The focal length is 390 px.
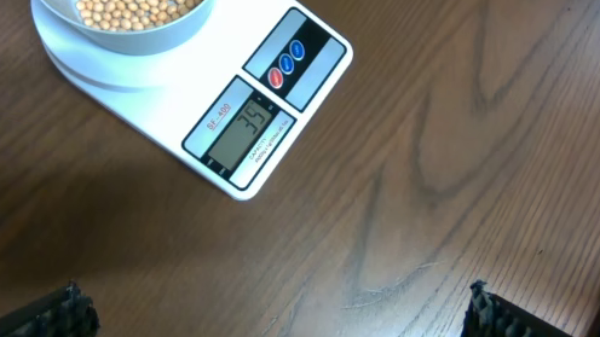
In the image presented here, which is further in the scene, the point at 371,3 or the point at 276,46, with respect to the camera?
the point at 371,3

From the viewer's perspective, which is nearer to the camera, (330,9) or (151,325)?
(151,325)

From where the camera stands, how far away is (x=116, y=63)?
25.3 cm

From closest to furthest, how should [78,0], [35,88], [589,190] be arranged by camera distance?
[78,0] → [35,88] → [589,190]

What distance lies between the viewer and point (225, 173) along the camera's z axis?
0.270 metres

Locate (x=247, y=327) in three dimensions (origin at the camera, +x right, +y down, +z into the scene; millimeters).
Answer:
(-36, 109, 265)

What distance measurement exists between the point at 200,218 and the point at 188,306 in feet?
0.199

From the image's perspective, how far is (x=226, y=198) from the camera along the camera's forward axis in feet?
0.930

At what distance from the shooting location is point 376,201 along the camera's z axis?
0.989 ft

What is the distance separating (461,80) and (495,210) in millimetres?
112

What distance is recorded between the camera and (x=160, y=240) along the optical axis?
269 millimetres

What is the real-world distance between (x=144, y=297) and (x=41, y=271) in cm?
7.0

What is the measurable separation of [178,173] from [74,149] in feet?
0.250

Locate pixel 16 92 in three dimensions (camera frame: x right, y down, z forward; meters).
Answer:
(-0.208, -0.056, 0.278)

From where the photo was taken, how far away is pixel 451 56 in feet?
1.128

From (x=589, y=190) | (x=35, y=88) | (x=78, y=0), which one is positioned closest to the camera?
(x=78, y=0)

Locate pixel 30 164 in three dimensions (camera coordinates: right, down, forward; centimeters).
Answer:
(-19.0, -0.3, 26.7)

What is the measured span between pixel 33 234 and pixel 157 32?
163 millimetres

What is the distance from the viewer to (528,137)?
13.23 inches

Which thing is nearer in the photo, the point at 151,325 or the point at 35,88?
the point at 151,325

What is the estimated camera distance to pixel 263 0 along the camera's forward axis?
0.987 ft

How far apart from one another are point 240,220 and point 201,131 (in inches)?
2.72

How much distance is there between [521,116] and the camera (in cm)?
34.0
